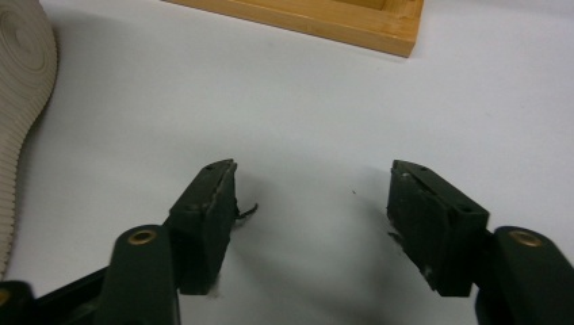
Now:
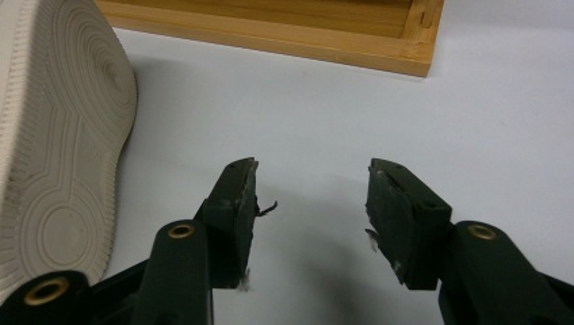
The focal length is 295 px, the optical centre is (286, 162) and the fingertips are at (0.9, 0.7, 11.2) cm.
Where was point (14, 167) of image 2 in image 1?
out of view
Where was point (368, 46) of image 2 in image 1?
[346, 17]
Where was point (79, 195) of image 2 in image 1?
out of view
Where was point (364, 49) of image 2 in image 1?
[341, 20]
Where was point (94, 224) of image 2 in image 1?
out of view
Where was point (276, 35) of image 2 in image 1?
out of view
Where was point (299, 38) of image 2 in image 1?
[265, 2]
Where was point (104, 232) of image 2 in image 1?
[1, 232]
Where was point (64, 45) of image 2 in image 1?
out of view
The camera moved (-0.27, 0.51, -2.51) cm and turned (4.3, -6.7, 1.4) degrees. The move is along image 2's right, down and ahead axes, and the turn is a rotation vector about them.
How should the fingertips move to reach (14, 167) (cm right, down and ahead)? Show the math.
Same point in image 1: out of view, so can't triangulate
Depth ≈ 8.8 cm
Right of the camera = (x - centre x) × depth / focal length = (14 - 286) × 8.8 / 295 = -8.1 cm
Down from the camera = (y - centre y) × depth / focal length = (167 - 162) × 8.8 / 295 = 0.1 cm
Offset = (right, down, depth) - fingertips = (-8.1, 0.1, 8.8) - (0.9, 0.7, 11.2) = (-9.0, -0.6, -2.4) cm
Between the fingers? no
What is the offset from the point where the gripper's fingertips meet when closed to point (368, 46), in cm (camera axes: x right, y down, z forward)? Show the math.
Same point in image 1: (346, 17)
Lens distortion: small
With the camera's turn undone = (346, 17) rotated by (-4.3, 6.7, -1.4) degrees = (377, 38)
Parallax in x = 377 - 368 = 9 px, too small to triangulate
Depth ≈ 17.7 cm
Right of the camera = (x - centre x) × depth / focal length = (368 - 286) × 17.7 / 295 = 4.9 cm
Down from the camera = (y - centre y) × depth / focal length = (46 - 162) × 17.7 / 295 = -7.0 cm
Offset = (right, down, depth) - fingertips = (4.9, -7.0, 17.7) - (0.9, 0.7, 11.2) = (4.0, -7.7, 6.5) cm
Between the fingers? no
